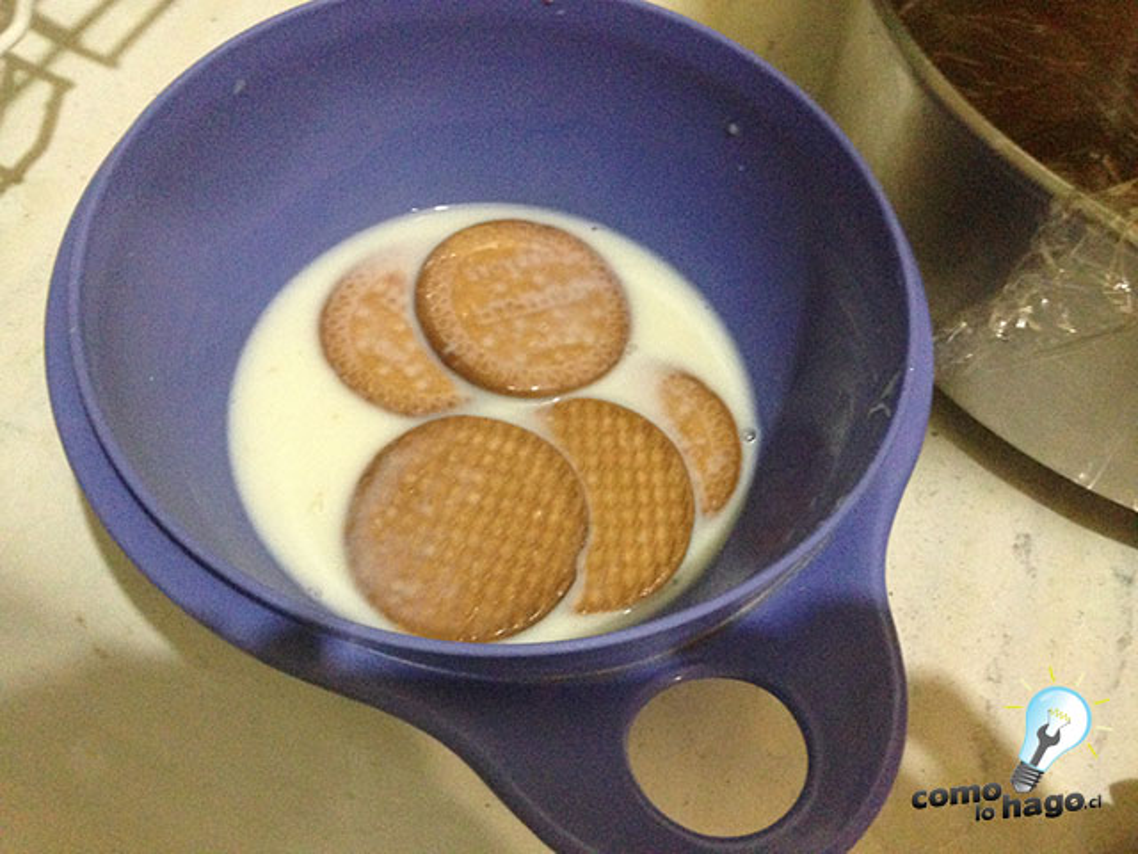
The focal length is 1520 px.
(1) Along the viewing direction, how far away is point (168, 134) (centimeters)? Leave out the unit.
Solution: 36.6
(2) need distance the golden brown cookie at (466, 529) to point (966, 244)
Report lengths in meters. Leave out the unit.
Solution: 0.147
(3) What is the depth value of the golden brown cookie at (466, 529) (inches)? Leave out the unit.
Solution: 15.5
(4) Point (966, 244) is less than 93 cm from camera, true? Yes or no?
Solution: yes
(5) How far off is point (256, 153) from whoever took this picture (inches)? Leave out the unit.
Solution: 15.9
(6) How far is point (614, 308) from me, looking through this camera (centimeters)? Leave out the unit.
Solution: 44.5
